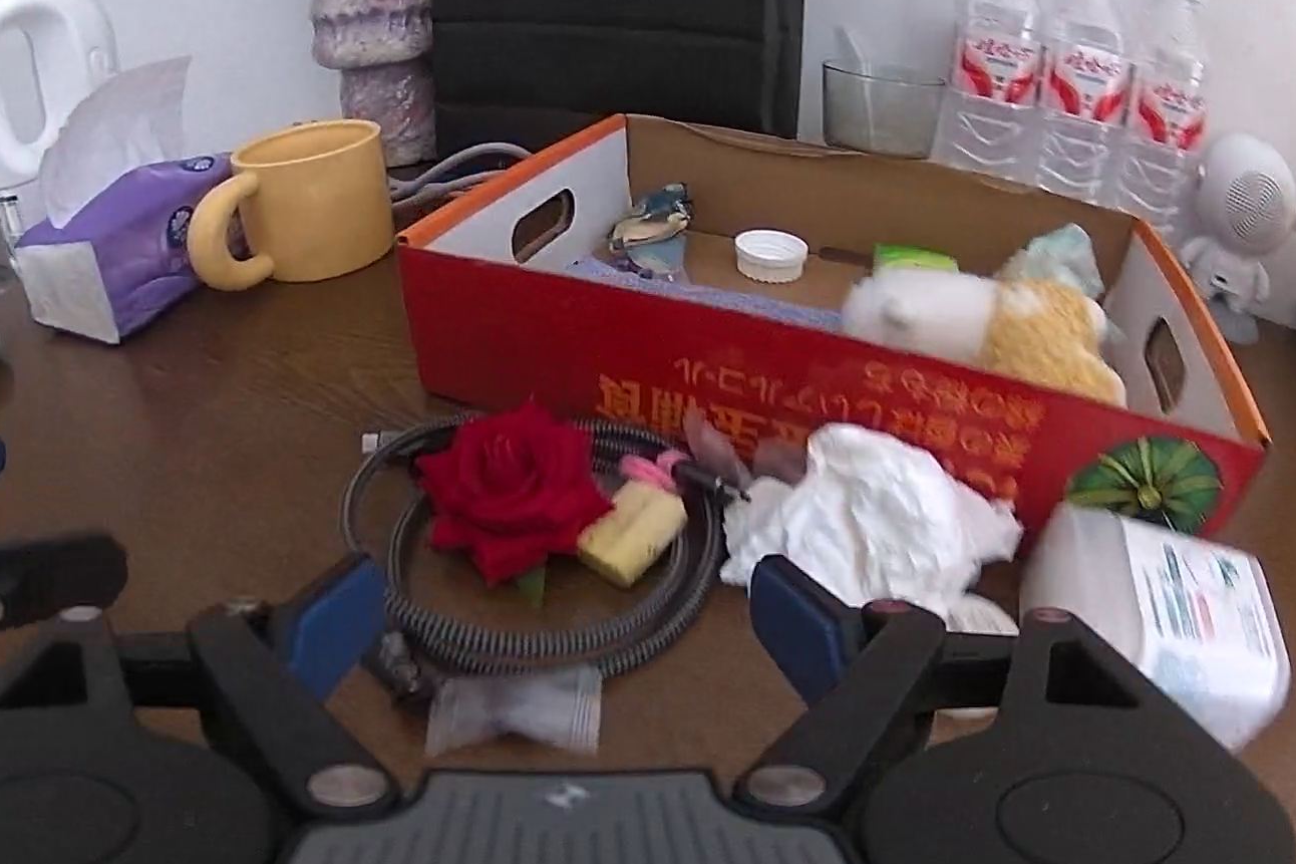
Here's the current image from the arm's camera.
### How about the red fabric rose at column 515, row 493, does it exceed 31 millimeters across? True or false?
true

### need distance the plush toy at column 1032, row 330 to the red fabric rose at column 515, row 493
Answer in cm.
approx. 20.8 centimeters

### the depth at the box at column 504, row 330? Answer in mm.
approx. 279 millimeters

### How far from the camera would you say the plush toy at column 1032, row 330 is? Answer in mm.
approx. 253 millimeters

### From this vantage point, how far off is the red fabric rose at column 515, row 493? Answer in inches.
approx. 8.8 inches

